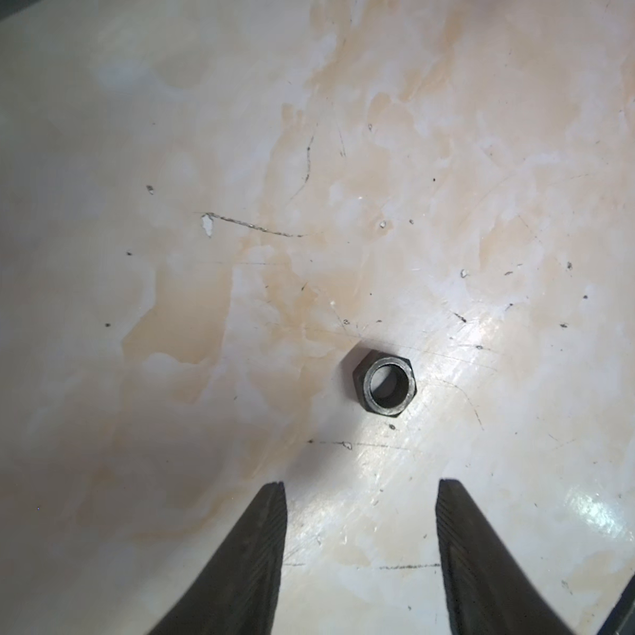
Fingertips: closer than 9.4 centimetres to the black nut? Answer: Yes.
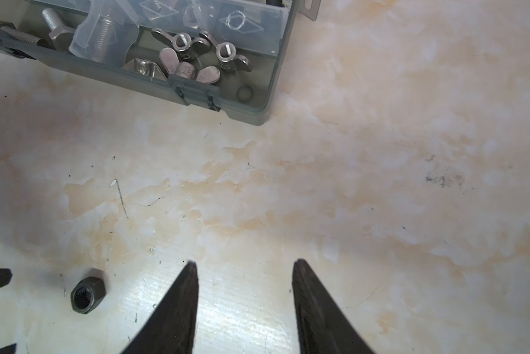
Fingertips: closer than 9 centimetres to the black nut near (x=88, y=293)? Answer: No.
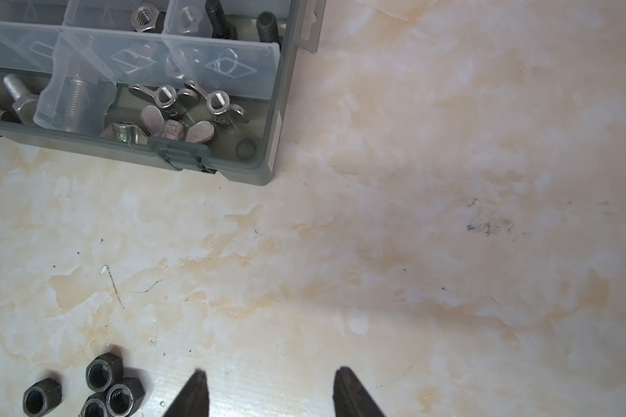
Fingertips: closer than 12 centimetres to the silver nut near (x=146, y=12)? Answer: No.
